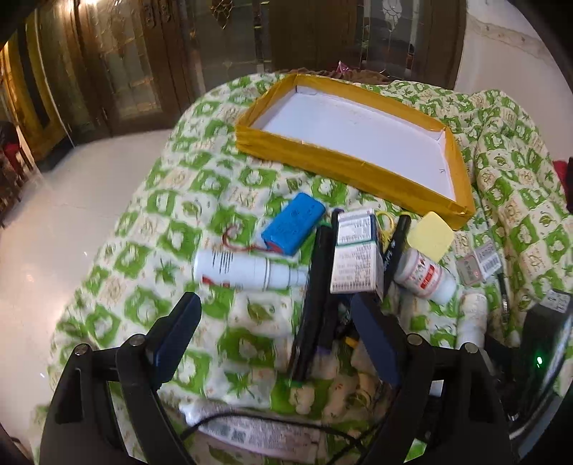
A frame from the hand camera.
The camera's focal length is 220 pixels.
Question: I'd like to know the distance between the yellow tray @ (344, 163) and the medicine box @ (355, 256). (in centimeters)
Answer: 11.1 centimeters.

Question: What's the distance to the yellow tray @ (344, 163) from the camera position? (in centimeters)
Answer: 21.8 centimeters.

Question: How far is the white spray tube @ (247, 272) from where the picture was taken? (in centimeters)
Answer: 16.9 centimeters.

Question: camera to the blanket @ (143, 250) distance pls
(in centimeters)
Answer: 19.3 centimeters.

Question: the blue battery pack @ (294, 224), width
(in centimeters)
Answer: 3.6 centimeters.

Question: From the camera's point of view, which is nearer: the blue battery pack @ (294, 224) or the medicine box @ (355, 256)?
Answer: The medicine box.

